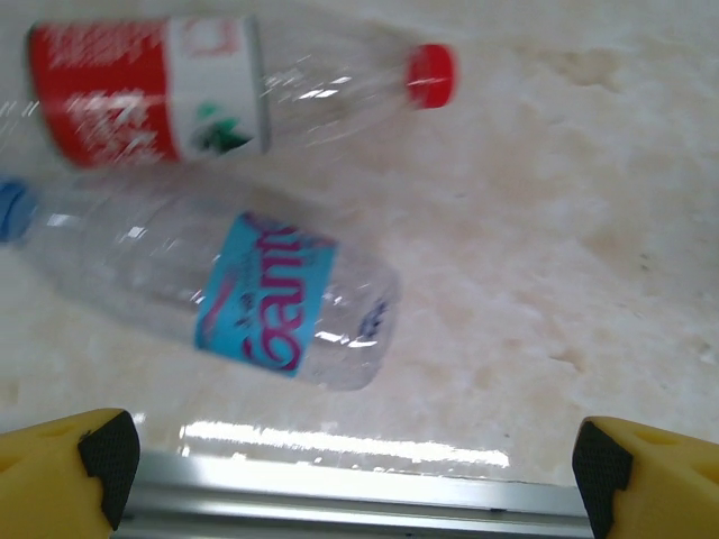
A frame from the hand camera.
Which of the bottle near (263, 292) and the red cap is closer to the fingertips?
The bottle is closer.
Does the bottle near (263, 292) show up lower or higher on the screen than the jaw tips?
The bottle near (263, 292) is higher in the picture.
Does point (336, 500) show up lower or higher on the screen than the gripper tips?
In the image, point (336, 500) appears lower than the gripper tips.
